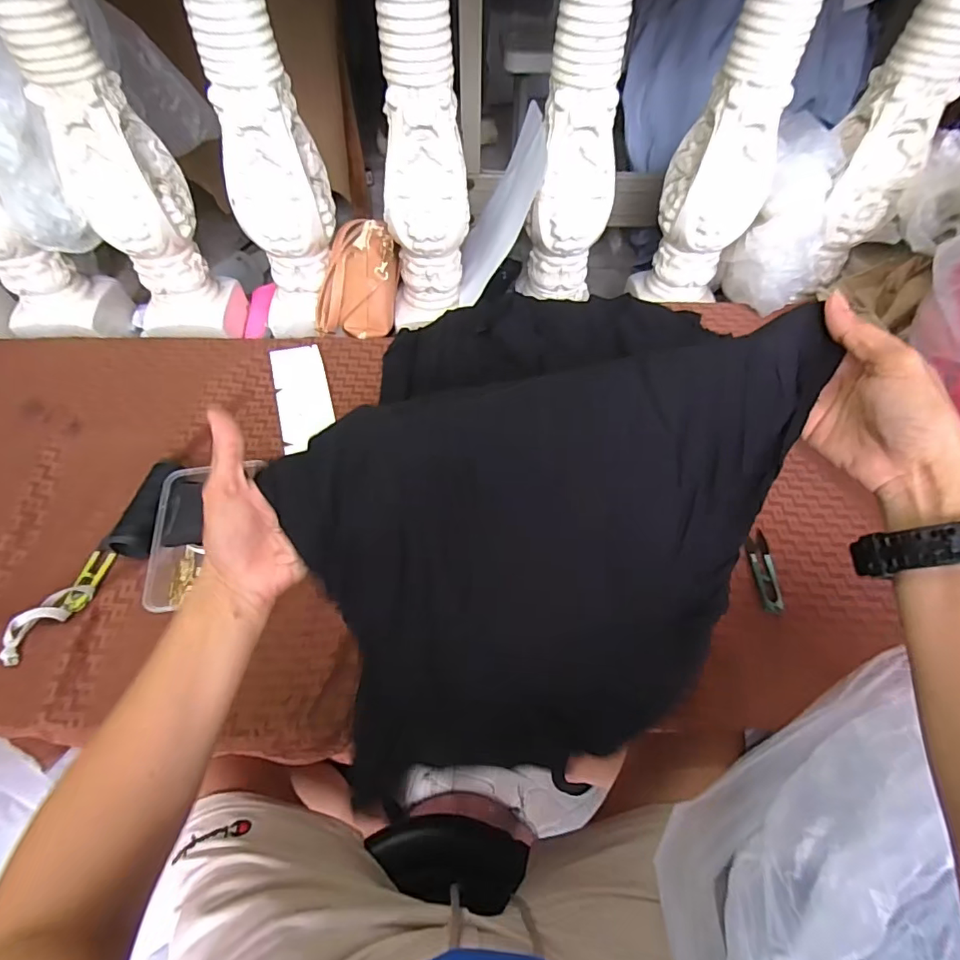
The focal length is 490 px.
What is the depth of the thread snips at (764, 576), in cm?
56.1
